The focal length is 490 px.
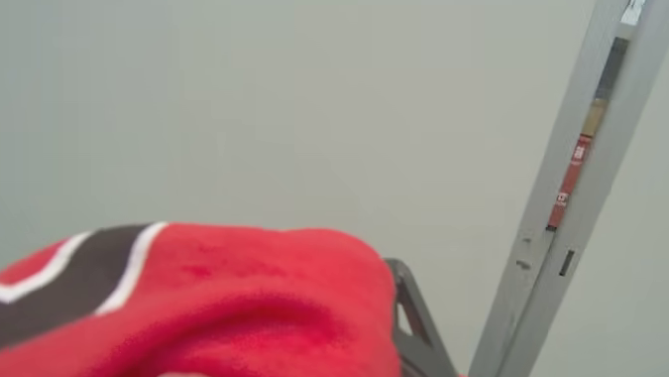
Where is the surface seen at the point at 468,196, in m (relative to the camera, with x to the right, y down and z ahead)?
(0.159, 0.010, 0.572)

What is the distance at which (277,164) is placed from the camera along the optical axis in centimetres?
58.6

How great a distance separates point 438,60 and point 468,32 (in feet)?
0.136

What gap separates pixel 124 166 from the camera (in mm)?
607

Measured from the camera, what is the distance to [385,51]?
1.785ft

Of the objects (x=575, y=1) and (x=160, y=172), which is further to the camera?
(x=160, y=172)

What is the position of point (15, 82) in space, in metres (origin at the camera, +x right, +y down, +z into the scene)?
(-0.377, -0.124, 0.596)

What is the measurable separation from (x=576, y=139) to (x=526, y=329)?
9.75 inches

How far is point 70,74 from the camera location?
58.6cm

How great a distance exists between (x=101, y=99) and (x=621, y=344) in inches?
28.02

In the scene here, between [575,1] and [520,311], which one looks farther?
[520,311]

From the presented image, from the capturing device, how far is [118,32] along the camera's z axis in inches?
22.35

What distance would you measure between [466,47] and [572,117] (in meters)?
0.146

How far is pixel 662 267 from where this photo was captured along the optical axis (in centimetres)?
56.3

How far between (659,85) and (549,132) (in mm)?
124

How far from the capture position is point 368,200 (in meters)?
0.586

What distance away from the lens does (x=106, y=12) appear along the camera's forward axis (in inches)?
22.19

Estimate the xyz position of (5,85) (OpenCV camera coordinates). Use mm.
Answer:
(-390, -121, 598)

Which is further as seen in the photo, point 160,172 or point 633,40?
point 160,172

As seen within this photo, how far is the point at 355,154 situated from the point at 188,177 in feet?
0.670

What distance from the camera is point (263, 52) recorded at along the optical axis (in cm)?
55.8
